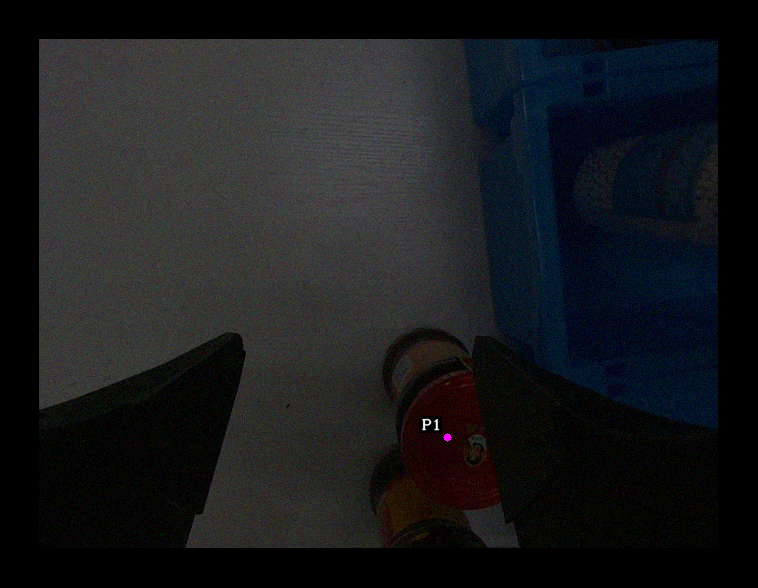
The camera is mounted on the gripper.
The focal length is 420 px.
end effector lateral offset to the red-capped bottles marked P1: right: 0.04 m
